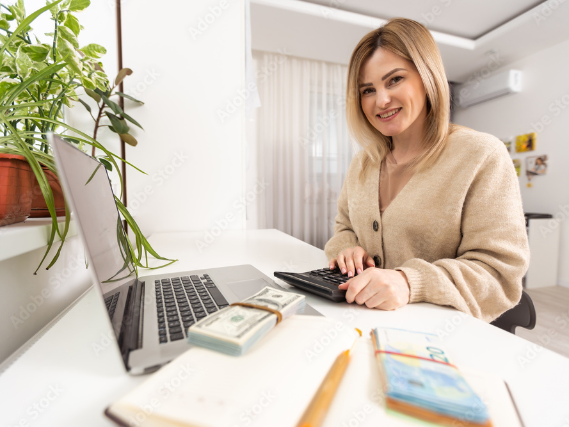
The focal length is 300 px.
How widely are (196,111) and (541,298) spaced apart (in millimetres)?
3101

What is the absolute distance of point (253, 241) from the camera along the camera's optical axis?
1196 mm

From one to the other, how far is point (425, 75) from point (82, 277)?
1.07 m

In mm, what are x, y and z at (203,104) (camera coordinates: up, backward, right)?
(530, -1460, -392)

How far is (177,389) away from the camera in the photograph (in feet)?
0.81

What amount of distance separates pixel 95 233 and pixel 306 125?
3.05m

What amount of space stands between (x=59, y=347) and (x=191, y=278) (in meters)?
0.26

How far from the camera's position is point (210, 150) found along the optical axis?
147cm

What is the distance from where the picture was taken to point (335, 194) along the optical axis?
338 centimetres

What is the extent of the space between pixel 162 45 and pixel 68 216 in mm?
1173

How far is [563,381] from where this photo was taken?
0.30 meters

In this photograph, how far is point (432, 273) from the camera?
543 millimetres

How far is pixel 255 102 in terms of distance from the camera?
169 centimetres

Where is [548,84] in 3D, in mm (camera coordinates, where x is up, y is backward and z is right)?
(1281, -2919, 2634)

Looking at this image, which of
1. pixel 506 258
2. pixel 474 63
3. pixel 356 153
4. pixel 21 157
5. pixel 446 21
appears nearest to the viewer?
pixel 21 157

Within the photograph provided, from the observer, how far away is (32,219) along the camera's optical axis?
62 cm

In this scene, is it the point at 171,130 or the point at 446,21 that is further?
the point at 446,21

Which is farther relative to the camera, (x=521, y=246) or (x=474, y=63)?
(x=474, y=63)

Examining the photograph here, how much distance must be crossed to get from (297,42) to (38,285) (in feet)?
9.69

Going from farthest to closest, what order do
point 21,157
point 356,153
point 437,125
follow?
point 356,153, point 437,125, point 21,157

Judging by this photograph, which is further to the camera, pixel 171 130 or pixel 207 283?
pixel 171 130

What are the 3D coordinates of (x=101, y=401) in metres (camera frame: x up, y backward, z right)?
(-0.18, -0.28, -0.17)

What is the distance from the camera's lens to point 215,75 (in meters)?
1.47
